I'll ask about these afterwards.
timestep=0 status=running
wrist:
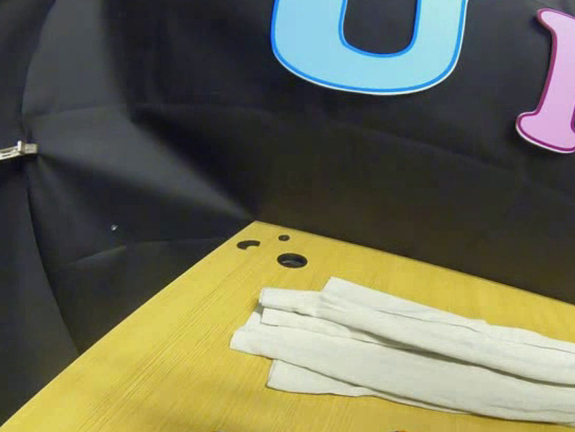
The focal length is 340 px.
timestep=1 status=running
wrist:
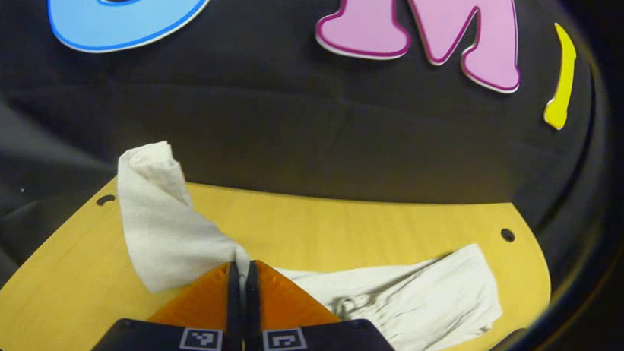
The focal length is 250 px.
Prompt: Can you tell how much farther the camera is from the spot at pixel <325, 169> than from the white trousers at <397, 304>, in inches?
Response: 3.5

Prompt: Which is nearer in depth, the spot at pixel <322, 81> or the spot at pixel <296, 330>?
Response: spot at pixel <296, 330>

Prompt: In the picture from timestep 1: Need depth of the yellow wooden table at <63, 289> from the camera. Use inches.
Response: 6.8

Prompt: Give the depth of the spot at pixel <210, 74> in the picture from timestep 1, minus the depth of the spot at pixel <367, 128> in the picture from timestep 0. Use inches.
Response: -10.5

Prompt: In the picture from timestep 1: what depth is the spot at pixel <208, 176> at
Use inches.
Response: 15.3

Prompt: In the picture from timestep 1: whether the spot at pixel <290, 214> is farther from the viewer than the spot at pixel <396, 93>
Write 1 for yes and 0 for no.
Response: 1

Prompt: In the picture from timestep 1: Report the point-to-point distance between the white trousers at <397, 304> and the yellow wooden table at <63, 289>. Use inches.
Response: 19.1

